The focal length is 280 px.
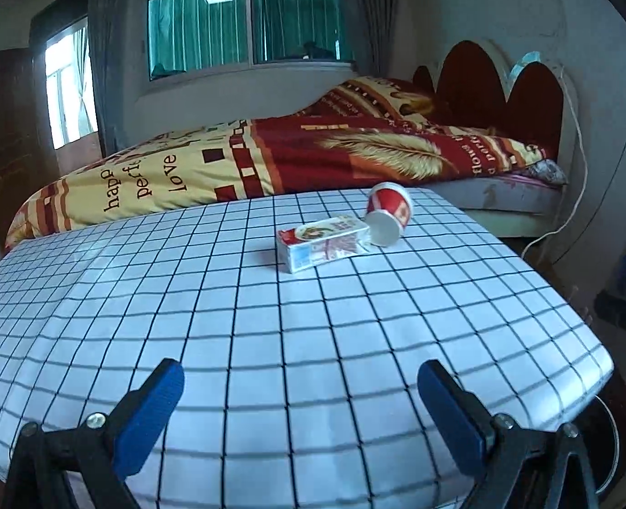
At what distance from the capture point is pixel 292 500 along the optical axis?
11.6 centimetres

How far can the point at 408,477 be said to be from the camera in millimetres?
124

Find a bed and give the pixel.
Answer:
(306,153)

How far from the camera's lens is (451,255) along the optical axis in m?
0.344

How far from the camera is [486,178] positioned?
657 millimetres

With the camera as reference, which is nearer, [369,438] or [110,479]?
[110,479]

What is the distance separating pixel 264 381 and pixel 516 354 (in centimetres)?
22.9

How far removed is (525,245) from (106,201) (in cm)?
136.6

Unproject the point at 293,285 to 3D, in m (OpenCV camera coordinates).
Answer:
(-0.021, 0.034, 0.302)

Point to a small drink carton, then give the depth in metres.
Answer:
[322, 243], 0.321 metres

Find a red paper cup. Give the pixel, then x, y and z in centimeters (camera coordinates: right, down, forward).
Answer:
(387,215), at (9.4, -5.0, 34.0)

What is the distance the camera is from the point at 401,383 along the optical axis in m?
0.189

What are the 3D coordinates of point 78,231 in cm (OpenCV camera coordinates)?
(-54.8, -7.1, 48.3)

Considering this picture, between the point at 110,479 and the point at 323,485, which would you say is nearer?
the point at 110,479

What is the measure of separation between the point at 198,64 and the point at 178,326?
2.138 m

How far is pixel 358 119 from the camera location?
1.000m

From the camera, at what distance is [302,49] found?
174.9 centimetres

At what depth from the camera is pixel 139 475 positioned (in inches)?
4.54

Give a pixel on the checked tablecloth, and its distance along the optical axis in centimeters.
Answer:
(261,336), 23.9 centimeters

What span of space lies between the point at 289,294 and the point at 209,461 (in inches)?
7.29

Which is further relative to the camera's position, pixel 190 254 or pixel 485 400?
pixel 190 254
